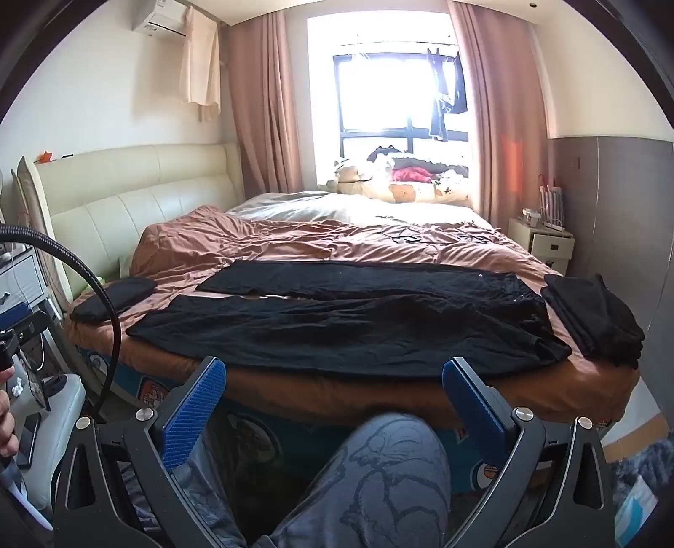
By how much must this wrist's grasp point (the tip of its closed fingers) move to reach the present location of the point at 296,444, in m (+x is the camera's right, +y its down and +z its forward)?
(-0.057, 0.220, 0.272)

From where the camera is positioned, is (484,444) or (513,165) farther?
(513,165)

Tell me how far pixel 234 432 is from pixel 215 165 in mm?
1903

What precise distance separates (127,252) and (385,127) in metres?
2.483

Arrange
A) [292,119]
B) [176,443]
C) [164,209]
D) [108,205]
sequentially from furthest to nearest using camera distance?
[292,119] → [164,209] → [108,205] → [176,443]

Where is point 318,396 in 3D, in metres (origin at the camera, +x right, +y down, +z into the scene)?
(-0.015, 0.139, 0.342)

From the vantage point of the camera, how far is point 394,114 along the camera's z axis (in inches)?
87.25

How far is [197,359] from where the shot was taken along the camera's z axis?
0.395 metres

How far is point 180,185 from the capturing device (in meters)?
1.392

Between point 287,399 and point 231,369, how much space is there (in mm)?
99

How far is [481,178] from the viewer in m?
1.443

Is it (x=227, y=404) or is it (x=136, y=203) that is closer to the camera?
(x=227, y=404)

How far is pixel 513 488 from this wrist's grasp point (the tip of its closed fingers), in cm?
10.0

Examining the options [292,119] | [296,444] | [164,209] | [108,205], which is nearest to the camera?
[296,444]

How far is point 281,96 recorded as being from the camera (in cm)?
158.3

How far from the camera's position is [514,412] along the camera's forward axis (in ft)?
0.226

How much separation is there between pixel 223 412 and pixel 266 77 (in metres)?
2.159

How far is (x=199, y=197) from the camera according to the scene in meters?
1.540

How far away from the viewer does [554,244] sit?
3.794 feet

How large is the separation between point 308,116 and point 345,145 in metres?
0.879

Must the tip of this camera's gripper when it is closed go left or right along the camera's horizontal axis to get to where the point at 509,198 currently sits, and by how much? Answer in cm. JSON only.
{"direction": "right", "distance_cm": 124.4}

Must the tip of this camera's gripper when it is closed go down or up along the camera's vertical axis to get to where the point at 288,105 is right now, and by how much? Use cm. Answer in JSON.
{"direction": "up", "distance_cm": 143.3}

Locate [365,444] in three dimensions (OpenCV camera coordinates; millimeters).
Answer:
(33, 139, 219)

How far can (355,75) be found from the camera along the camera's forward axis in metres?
2.080

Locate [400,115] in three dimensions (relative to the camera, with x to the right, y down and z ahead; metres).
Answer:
(0.703, -1.763, 2.209)

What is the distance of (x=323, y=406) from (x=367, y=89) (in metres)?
2.866

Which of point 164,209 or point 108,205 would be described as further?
point 164,209
